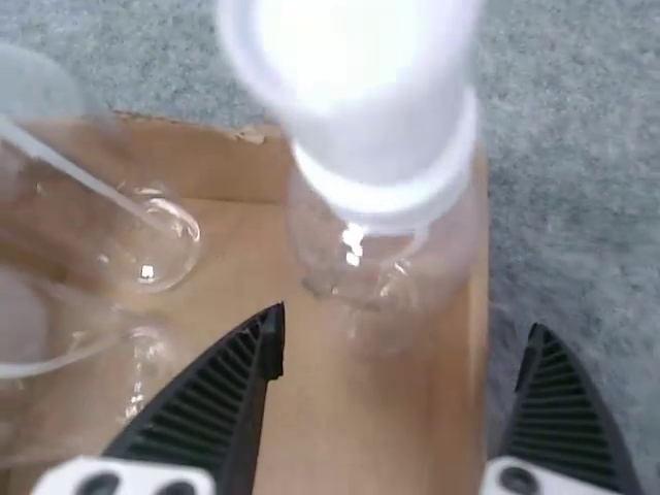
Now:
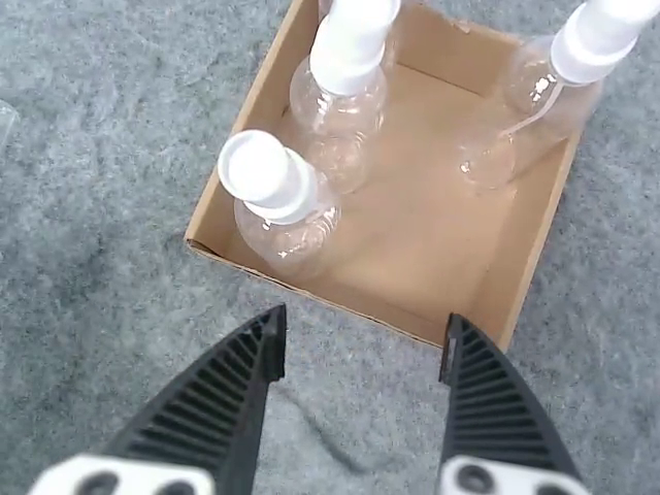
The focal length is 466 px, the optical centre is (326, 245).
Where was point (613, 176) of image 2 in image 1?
[573, 271]
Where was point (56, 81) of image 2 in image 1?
out of view
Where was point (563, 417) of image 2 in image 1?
out of view
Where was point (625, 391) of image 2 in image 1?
out of view
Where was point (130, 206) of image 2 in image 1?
out of view
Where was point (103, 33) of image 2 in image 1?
out of view
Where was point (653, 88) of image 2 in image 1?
[583, 126]
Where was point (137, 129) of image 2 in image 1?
out of view
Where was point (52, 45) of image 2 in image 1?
out of view
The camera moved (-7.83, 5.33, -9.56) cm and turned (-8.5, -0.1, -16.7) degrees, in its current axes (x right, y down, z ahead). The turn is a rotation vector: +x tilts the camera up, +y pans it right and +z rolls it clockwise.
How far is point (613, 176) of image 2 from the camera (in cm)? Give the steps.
Same point in image 1: (573, 271)
Lens distortion: small
With the camera's turn undone = (573, 271) rotated by (8.5, 0.1, 16.7) degrees = (564, 272)
Parallax in y = 272 − 176 = 96 px
Pixels from centre = 272 − 245 = 27 px
Depth = (focal length × move down − pixels from centre × move ahead) / parallax = (466 × 5.33 − 27 × (-9.56)) / 96 = (2483.78 − (-258.12)) / 96 = 2741.9 / 96 = 28.6 cm
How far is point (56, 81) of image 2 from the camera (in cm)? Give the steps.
Same point in image 1: out of view, so can't triangulate
Estimated depth ≈ 30.2 cm
